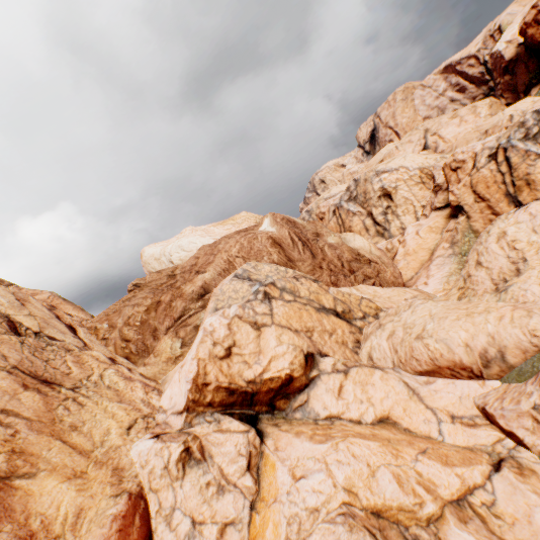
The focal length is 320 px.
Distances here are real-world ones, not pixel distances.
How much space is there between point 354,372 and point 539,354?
5592 millimetres

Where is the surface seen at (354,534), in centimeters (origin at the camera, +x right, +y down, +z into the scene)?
(188, 576, 729)

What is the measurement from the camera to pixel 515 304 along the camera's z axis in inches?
396

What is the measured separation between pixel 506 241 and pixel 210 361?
1184 centimetres

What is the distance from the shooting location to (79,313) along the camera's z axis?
75.3ft

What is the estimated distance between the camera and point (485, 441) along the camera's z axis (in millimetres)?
8809

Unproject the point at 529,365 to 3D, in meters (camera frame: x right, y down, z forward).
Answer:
(7.45, 2.72, 8.99)

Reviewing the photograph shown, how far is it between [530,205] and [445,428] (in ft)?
29.6

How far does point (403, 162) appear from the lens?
44712mm

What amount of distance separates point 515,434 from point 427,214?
104 ft

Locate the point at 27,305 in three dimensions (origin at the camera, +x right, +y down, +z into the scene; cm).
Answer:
(-1264, 183, 1790)

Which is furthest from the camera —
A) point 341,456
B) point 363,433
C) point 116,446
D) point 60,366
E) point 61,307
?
point 61,307

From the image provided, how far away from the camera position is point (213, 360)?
11931 mm

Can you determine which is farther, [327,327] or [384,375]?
[327,327]

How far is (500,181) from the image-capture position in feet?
79.9

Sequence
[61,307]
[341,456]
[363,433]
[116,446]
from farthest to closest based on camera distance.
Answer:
[61,307]
[116,446]
[363,433]
[341,456]

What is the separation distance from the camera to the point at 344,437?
9899 millimetres

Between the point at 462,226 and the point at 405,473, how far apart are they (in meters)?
25.1

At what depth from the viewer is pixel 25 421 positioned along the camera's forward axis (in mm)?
10159

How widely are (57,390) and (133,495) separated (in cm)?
467

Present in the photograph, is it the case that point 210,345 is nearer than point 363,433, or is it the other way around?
point 363,433

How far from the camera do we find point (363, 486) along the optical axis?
832cm

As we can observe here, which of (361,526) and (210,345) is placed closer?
(361,526)
